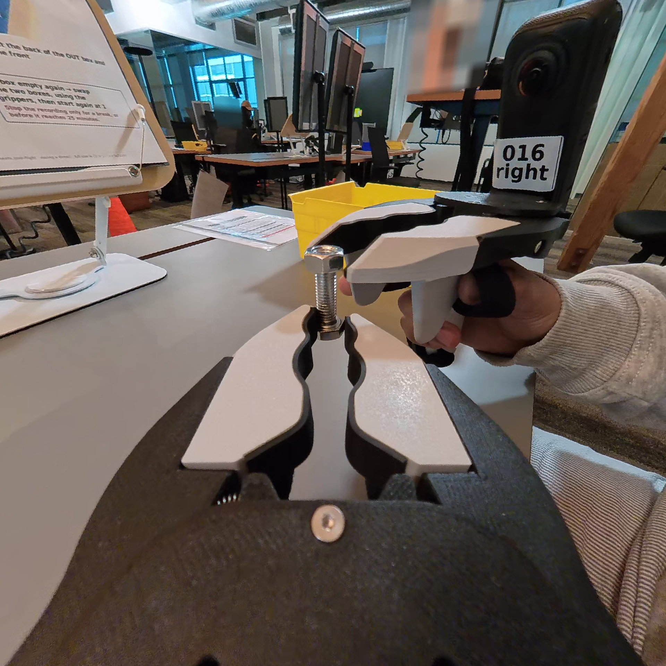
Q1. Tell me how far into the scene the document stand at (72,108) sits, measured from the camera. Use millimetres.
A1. 296

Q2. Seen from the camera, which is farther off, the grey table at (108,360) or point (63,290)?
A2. point (63,290)

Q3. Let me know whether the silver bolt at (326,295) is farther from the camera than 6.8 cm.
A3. Yes

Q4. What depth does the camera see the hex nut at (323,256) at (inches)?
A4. 4.5

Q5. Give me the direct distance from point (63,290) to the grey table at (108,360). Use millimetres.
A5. 185

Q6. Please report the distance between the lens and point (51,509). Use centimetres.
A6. 16.3

